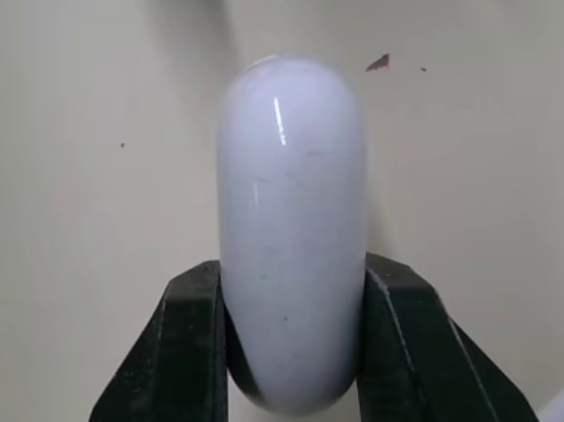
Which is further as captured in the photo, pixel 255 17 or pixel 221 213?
pixel 255 17

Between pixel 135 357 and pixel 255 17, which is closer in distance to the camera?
pixel 135 357

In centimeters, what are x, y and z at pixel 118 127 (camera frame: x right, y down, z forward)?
(-4.2, -2.1, 14.6)

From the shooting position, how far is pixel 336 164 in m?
0.075

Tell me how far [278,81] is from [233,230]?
0.068 feet

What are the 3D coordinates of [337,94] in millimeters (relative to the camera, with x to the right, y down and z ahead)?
(7, -16, 79)

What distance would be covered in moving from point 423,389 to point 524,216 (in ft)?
0.285

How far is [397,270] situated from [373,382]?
16 mm

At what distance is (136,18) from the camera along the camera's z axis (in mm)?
154

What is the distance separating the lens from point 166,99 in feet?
0.485

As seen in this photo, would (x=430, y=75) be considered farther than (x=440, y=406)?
Yes

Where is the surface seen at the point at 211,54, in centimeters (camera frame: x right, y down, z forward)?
(-1.9, -4.1, 15.1)

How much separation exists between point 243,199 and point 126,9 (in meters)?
0.102

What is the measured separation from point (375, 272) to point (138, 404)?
37mm

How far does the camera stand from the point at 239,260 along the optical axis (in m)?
0.076

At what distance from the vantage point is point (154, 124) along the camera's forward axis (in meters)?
0.146

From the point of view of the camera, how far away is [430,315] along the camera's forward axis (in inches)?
2.84

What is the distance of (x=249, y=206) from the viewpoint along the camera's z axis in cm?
7.5

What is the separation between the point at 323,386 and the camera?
0.079m

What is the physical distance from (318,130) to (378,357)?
0.099ft

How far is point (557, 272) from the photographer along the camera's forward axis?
13.5 centimetres
